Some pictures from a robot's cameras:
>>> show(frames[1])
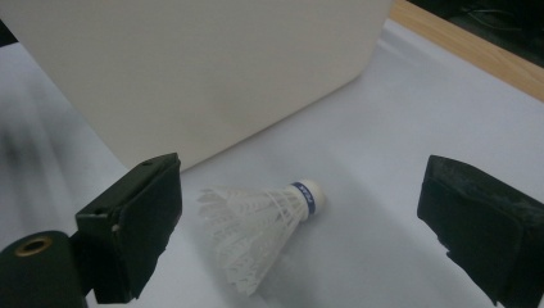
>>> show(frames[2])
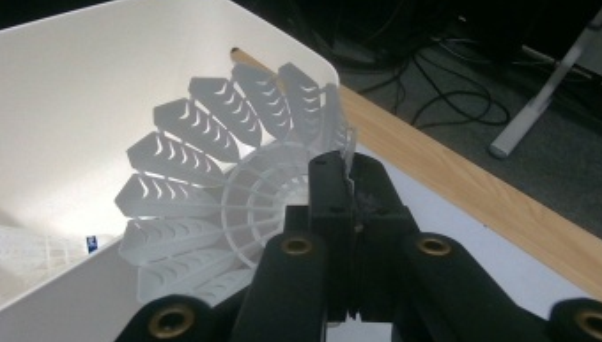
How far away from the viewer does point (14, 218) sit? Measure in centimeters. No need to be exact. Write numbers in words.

thirty-two centimetres

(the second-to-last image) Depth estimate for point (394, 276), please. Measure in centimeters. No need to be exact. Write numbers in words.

eighteen centimetres

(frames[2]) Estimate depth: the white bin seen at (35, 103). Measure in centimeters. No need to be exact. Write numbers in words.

twenty-nine centimetres

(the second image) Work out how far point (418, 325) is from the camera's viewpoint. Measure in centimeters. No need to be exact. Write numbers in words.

six centimetres

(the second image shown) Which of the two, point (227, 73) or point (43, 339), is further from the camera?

point (227, 73)

